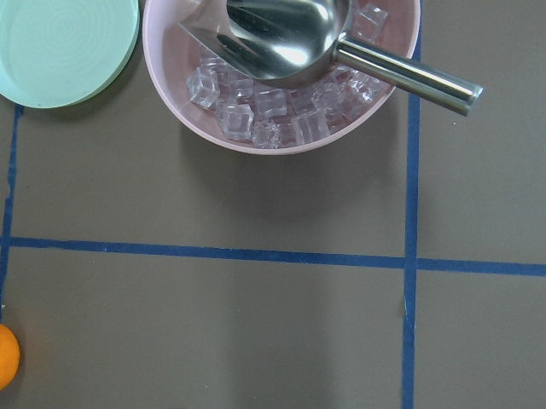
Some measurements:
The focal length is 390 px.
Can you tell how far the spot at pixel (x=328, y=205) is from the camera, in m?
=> about 0.362 meters
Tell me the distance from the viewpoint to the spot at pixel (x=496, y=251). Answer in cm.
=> about 33.8 centimeters
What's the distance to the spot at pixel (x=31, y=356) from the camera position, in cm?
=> about 39.4 centimeters
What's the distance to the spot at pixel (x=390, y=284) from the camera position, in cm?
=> about 34.8 centimeters
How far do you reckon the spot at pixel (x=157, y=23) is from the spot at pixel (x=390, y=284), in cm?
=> about 29.2 centimeters
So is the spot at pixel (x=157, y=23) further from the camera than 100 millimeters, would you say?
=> yes
